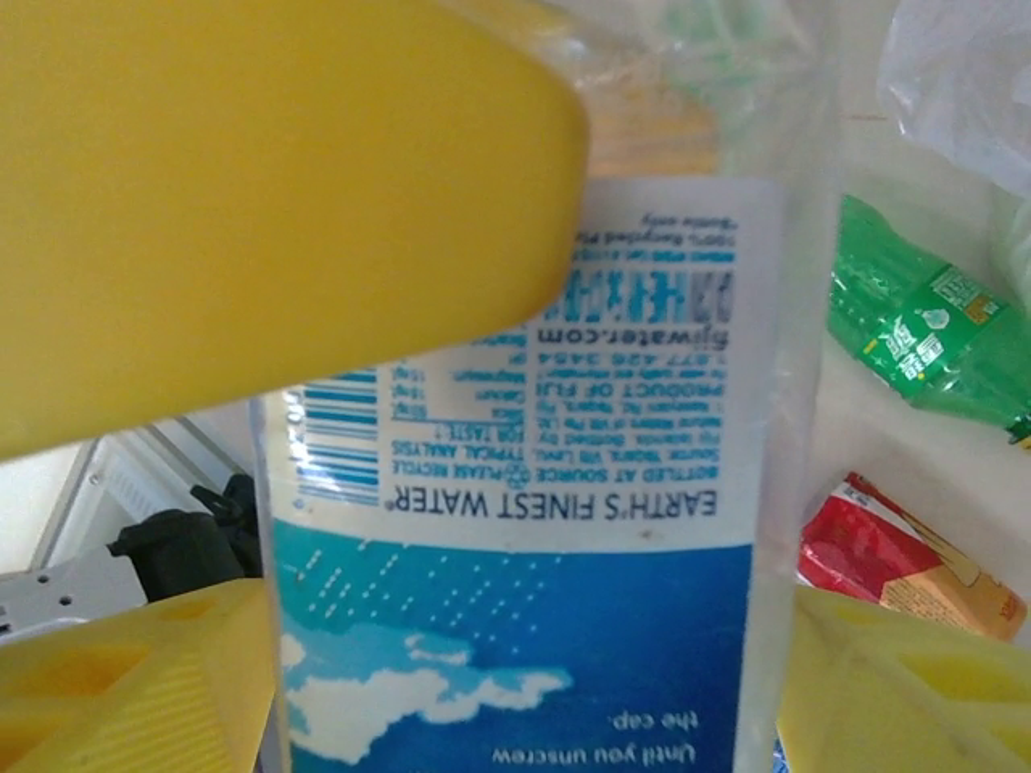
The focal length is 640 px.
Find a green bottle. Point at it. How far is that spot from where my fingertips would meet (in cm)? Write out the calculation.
Where the fingertips would meet: pixel (521, 612), depth: about 9.4 cm
Green bottle: pixel (946, 345), depth: about 27.8 cm
Ahead = object depth - fingertip depth = 27.8 - 9.4 = 18.4 cm
Right of the fingertips: about 19.1 cm
Down from the fingertips: about -5.2 cm
Total distance = sqrt(ahead^2 + right^2 + down^2) = sqrt(18.4^2 + 19.1^2 + (-5.2)^2) = 27.0 cm
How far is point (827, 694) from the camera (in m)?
0.075
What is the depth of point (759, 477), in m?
0.061
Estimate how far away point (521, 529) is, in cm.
5.9
